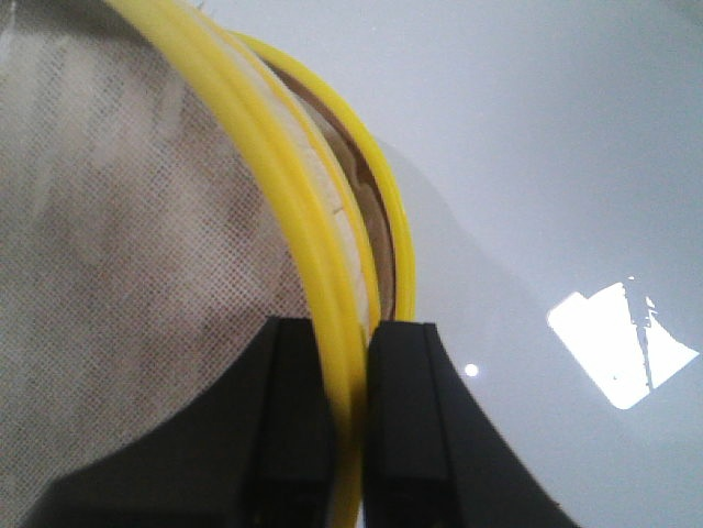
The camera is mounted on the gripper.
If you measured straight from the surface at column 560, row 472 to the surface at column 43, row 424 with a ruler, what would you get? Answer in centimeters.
approx 22.1 centimeters
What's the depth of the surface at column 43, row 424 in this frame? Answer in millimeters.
150 millimeters, roughly.
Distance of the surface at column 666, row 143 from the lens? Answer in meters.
That's 0.266 meters.
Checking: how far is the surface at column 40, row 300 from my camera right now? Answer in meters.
About 0.149 meters from the camera.
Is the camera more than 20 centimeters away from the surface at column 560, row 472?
Yes
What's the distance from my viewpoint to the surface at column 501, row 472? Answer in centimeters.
It's 7.3 centimeters away.
